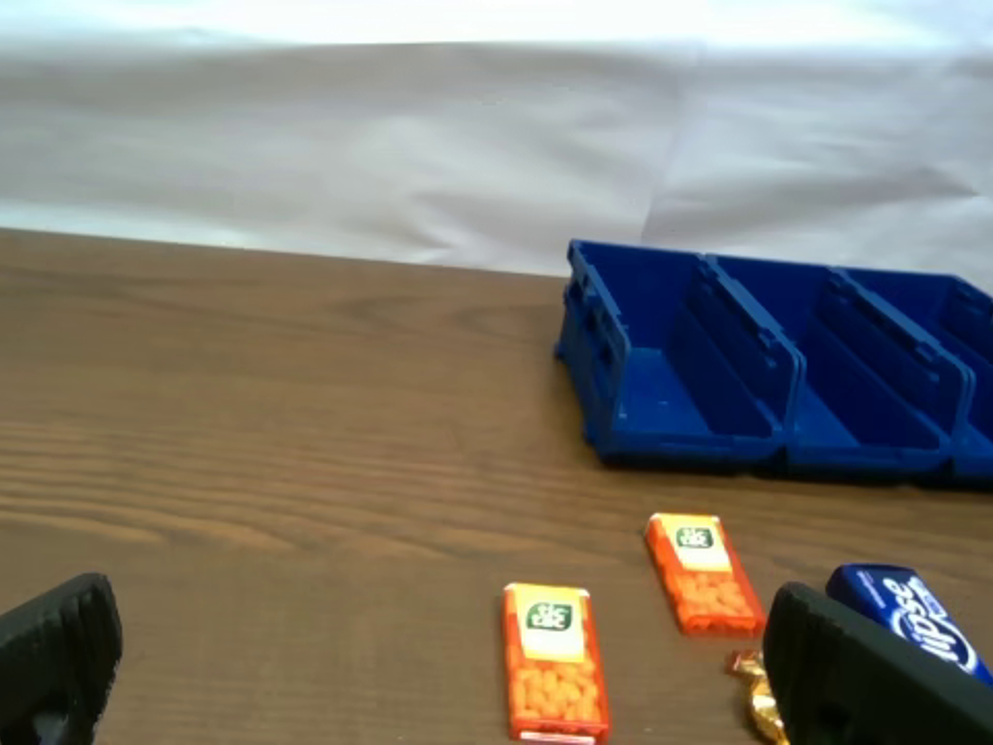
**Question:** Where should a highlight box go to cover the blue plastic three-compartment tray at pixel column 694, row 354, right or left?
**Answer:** right

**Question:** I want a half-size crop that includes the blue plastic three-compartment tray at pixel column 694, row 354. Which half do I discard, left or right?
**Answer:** left

